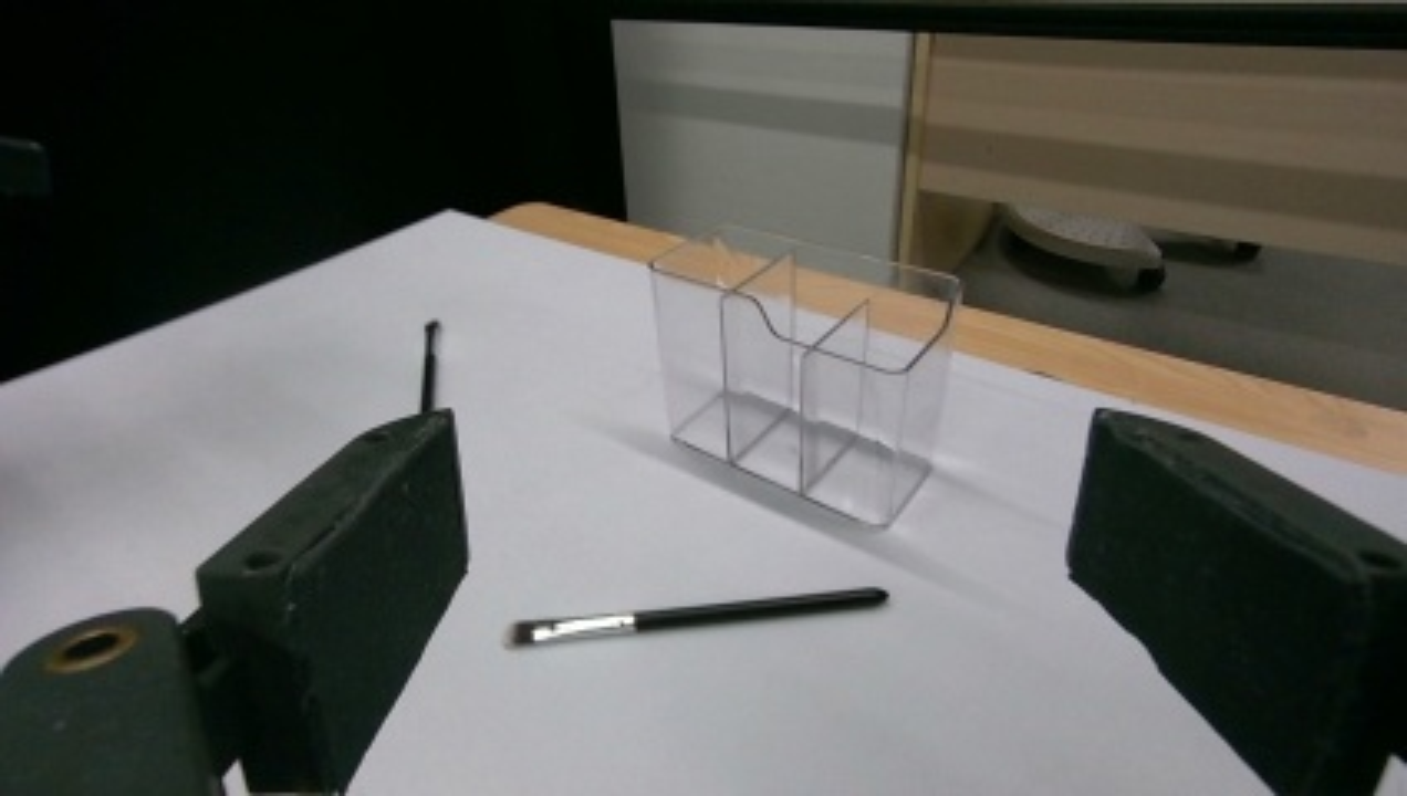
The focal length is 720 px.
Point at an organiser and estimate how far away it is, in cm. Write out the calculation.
Position in the image: (817, 439)
Edges: (658, 341), (939, 406)
Apparent size = sqrt((939 - 658)^2 + (406 - 341)^2) = 288 px
Real size: about 13.3 cm
Depth = focal length * real size / apparent size = 720 * 13.3 / 288 = 33.2 cm
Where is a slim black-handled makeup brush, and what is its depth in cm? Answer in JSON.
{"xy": [539, 631], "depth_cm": 28.8}
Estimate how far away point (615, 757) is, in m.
0.245
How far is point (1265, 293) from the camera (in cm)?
169.2
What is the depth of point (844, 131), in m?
1.510
